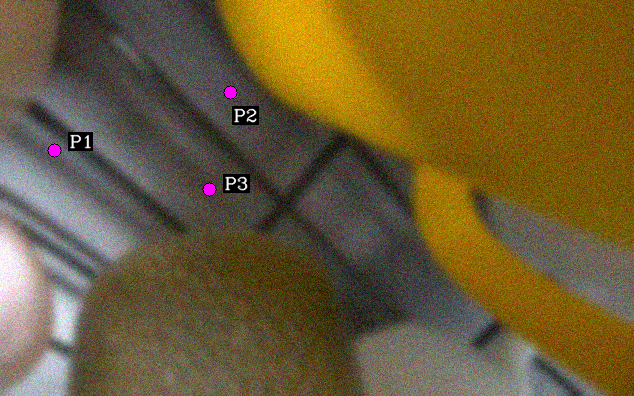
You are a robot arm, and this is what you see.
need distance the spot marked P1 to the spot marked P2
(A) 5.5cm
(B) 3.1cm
A
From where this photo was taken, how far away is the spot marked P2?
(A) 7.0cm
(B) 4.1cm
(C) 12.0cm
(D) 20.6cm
C
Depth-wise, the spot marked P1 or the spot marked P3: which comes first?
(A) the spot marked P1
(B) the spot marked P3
A
